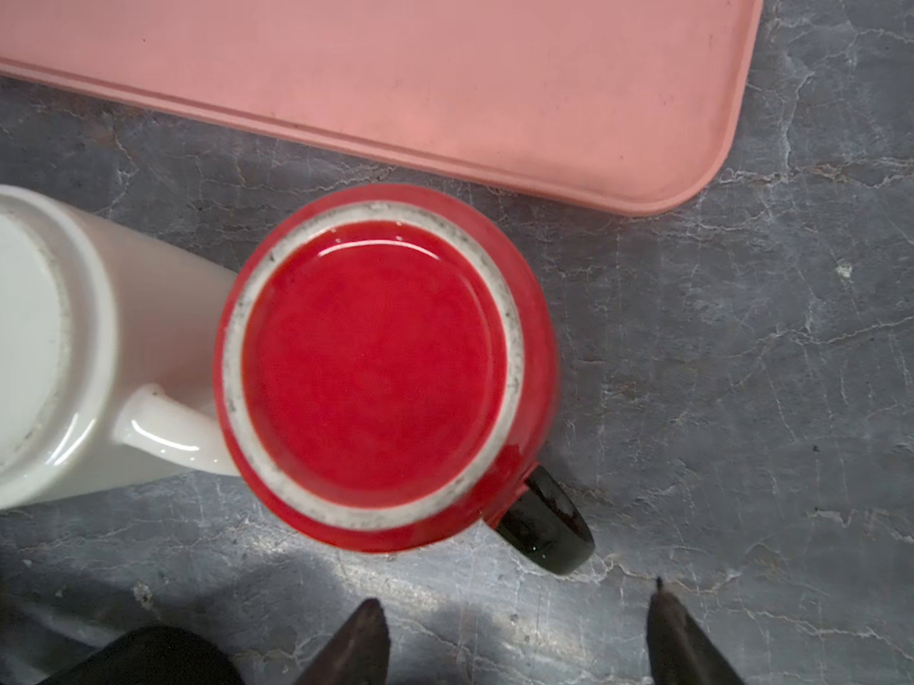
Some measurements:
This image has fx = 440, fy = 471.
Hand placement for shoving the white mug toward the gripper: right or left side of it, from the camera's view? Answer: Left
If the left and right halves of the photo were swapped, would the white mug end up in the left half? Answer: No
